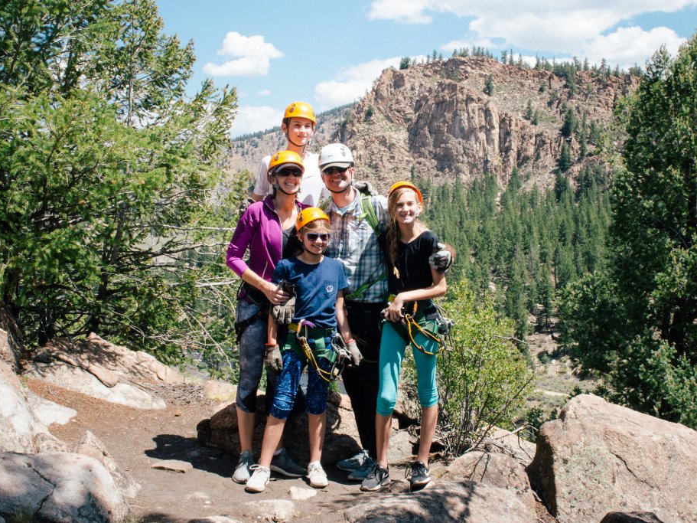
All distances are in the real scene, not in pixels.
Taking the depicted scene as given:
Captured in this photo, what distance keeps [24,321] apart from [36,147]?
3885mm

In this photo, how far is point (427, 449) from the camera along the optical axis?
4.20 metres

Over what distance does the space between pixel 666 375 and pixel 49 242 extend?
502 inches

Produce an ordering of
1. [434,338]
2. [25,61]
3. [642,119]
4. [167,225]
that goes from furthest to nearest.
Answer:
[642,119]
[167,225]
[25,61]
[434,338]

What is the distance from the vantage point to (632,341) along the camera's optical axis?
14.4 m

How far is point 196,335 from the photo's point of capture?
35.2 ft

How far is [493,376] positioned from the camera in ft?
23.9

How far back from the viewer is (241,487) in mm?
4251

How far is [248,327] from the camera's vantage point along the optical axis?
4.32 metres

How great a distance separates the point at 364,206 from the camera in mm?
4366

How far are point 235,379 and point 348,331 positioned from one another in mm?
7792

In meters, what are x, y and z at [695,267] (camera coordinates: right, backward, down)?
(8.56, -13.39, 0.15)

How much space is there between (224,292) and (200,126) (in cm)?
354

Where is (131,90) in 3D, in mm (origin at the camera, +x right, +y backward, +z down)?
(-4726, -12085, -3726)

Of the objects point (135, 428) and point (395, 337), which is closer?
point (395, 337)

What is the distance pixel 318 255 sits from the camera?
13.9 feet

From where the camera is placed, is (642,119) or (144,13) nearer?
(144,13)

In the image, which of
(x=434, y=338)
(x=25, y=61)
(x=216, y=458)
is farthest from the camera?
(x=25, y=61)

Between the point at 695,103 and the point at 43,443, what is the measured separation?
1654cm

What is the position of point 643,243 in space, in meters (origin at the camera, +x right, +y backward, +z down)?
(7.84, -14.43, -0.49)

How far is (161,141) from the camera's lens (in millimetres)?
8344

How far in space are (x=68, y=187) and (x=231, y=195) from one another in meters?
4.60

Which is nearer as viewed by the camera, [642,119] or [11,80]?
[11,80]
